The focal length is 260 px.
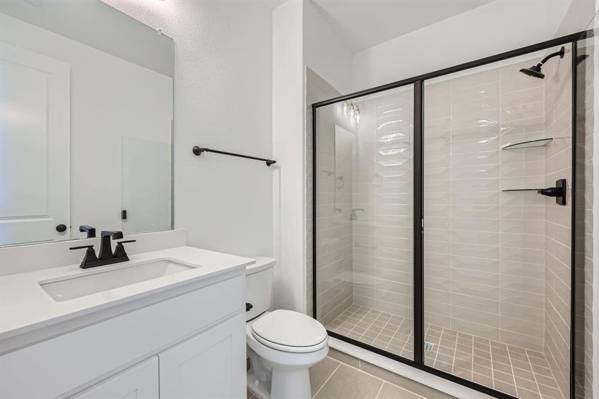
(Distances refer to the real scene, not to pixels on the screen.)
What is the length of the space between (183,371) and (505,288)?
2.11 m

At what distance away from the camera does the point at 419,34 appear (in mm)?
2334

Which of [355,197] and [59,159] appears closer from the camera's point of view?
[59,159]

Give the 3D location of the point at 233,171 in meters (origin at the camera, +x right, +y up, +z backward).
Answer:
(-0.44, 0.19, -1.73)

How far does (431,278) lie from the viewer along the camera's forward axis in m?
1.96

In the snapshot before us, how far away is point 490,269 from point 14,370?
2.43 metres

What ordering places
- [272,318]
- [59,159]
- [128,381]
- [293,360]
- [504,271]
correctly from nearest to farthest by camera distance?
[128,381]
[59,159]
[293,360]
[272,318]
[504,271]

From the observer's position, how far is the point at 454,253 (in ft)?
6.60

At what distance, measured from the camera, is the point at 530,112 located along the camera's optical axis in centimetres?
173

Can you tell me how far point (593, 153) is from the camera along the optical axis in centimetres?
111

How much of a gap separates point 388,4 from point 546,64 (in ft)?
3.82

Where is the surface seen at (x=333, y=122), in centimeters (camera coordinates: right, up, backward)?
(27, 62, -208)

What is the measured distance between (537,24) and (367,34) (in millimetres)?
1236

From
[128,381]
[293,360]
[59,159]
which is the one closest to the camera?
[128,381]

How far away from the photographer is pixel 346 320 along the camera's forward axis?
6.84 ft

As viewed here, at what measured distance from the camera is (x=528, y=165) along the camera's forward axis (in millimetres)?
1765

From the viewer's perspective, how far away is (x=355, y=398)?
146 cm

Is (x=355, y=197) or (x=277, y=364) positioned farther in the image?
(x=355, y=197)

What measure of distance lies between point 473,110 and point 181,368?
93.0 inches

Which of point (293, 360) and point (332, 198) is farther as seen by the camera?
point (332, 198)

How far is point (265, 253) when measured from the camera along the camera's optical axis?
2.00m

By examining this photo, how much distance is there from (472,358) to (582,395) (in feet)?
1.88

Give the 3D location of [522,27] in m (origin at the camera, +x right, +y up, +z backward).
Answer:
(1.66, 1.28, -1.93)
